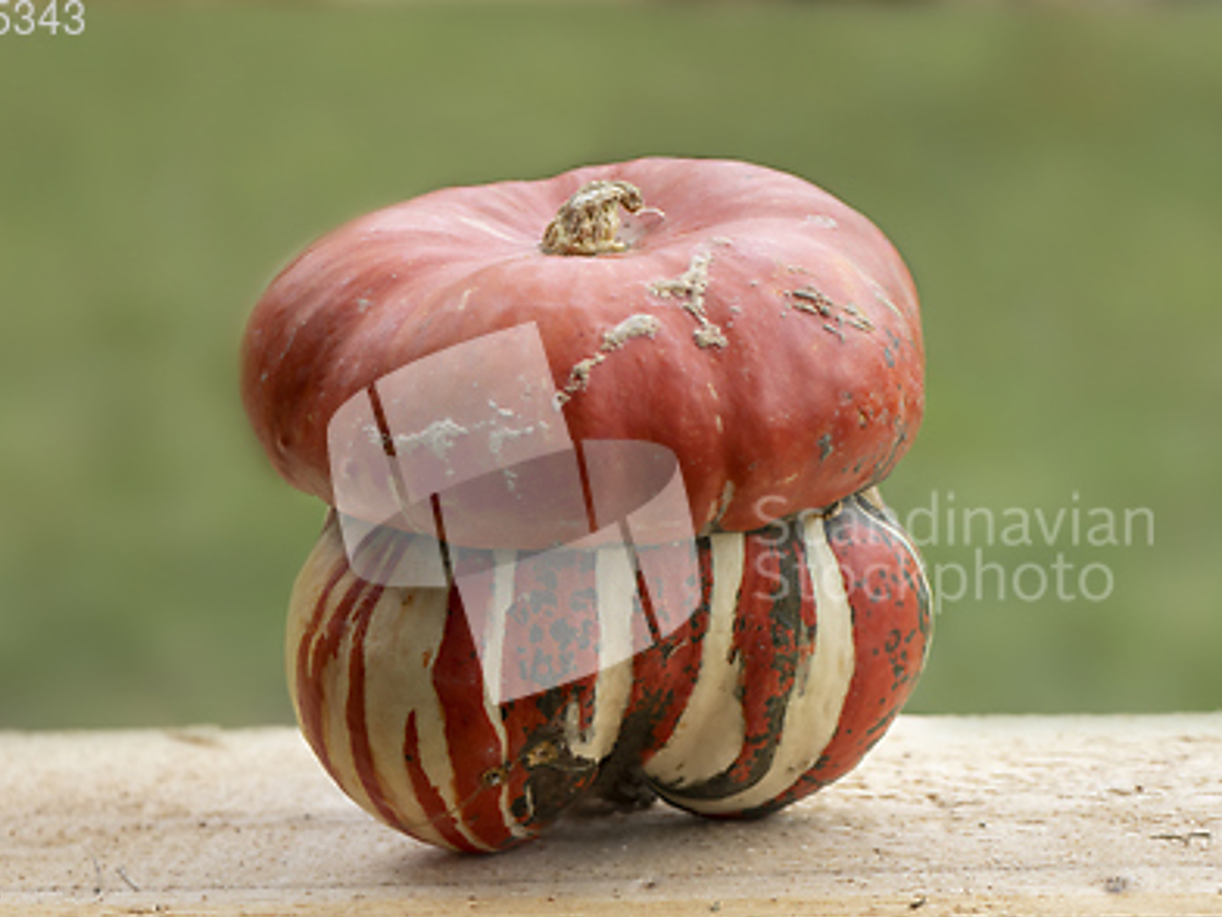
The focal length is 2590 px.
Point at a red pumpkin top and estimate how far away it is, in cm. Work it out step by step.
Position in the image: (618, 322)
Opposite edges: (263, 297), (918, 347)
Apparent size = sqrt((918 - 263)^2 + (347 - 297)^2) = 657 px
Actual size: about 13.0 cm
Distance = focal length * actual size / apparent size = 2590 * 13.0 / 657 = 51.2 cm
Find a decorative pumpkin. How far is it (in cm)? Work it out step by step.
Position in the image: (531, 578)
Opposite edges: (406, 828), (774, 173)
Apparent size = sqrt((774 - 406)^2 + (828 - 173)^2) = 751 px
Actual size: about 15.0 cm
Distance = focal length * actual size / apparent size = 2590 * 15.0 / 751 = 51.7 cm
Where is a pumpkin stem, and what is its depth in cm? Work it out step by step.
Position in the image: (590, 219)
Opposite edges: (543, 251), (634, 188)
Apparent size = sqrt((634 - 543)^2 + (251 - 188)^2) = 111 px
Actual size: about 2.3 cm
Distance = focal length * actual size / apparent size = 2590 * 2.3 / 111 = 53.7 cm
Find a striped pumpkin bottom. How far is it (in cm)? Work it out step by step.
Position in the image: (631, 712)
Opposite edges: (294, 700), (924, 644)
Apparent size = sqrt((924 - 294)^2 + (700 - 644)^2) = 632 px
Actual size: about 12.8 cm
Distance = focal length * actual size / apparent size = 2590 * 12.8 / 632 = 52.5 cm
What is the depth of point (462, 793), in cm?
51.9
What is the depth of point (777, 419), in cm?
50.2
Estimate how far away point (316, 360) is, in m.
0.52
